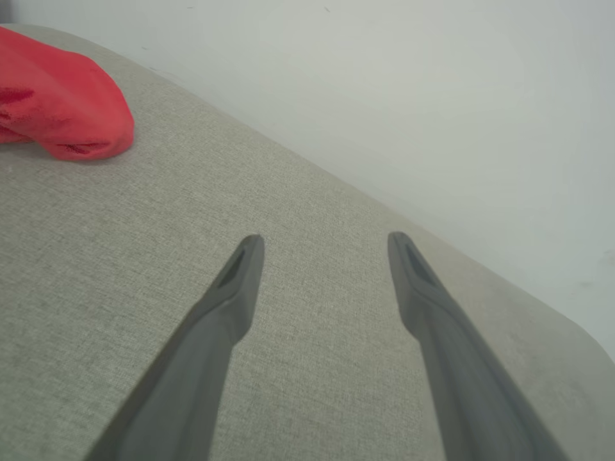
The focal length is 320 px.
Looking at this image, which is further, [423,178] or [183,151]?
[423,178]

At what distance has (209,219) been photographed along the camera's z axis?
10.89 inches

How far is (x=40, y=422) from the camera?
155 millimetres

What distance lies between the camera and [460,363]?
5.9 centimetres

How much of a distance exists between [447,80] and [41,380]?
63.0 centimetres

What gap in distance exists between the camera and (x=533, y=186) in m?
0.603

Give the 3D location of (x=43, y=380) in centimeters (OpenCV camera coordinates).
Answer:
(-13.2, 7.5, 16.4)

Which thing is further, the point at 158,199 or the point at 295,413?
the point at 158,199

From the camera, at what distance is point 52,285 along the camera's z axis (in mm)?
192

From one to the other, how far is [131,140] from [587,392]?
641 millimetres

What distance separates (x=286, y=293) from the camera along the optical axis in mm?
261

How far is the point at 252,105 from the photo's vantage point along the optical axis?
62.8cm

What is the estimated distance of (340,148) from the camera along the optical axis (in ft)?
2.110

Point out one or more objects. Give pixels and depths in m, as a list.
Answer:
- garment (27, 95): 0.209 m

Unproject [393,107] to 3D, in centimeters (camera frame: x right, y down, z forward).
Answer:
(16.4, -23.5, 57.3)

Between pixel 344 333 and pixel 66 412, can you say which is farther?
pixel 344 333

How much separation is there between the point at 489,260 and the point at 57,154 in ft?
2.691

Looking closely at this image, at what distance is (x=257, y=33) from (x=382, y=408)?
23.44 inches
